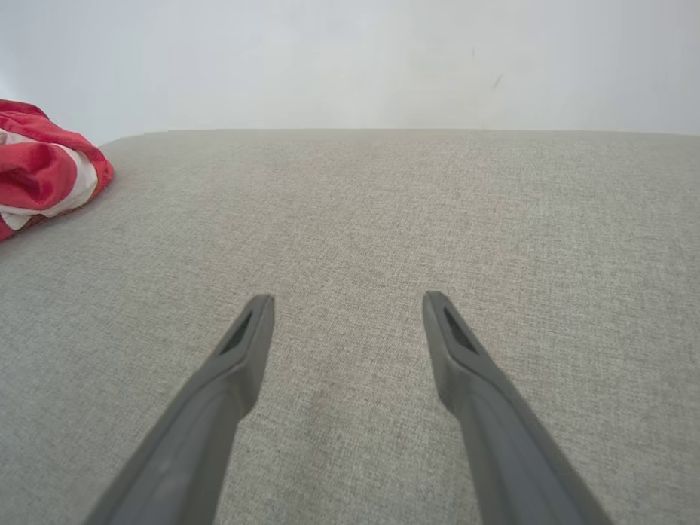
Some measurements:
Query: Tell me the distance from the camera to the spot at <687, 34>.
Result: 15.5 inches
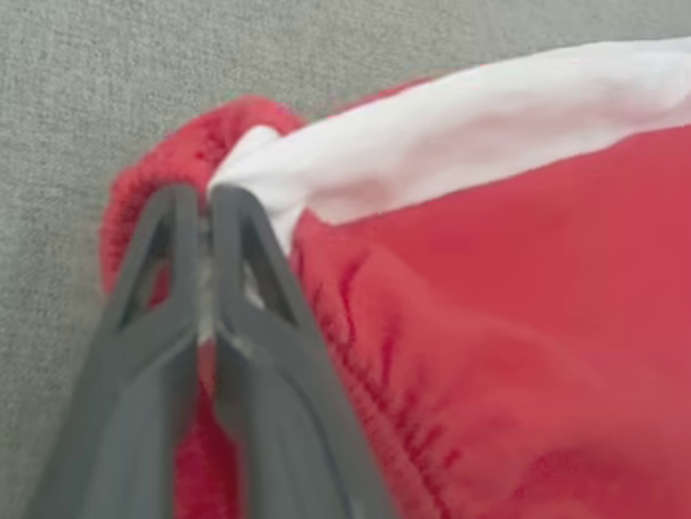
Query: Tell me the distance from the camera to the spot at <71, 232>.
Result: 5.8 inches
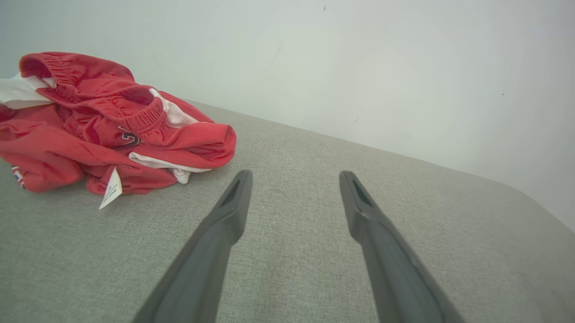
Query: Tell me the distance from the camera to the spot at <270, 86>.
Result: 24.3 inches
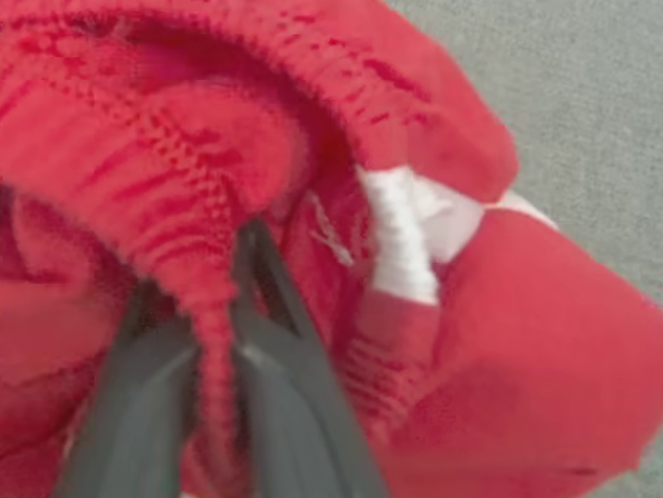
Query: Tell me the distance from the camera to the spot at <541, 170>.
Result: 8.0 inches
